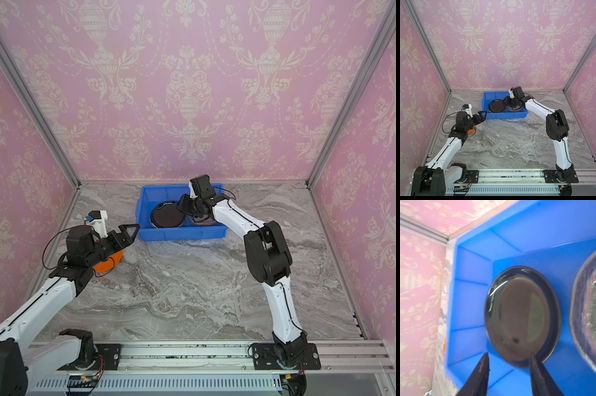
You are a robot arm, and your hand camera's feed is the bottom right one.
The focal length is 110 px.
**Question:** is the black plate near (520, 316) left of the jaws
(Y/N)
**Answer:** N

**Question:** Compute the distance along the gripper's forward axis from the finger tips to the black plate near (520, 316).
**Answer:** Moving straight along its axis, the tool tip reaches the level of the black plate near (520, 316) after 0.087 m.

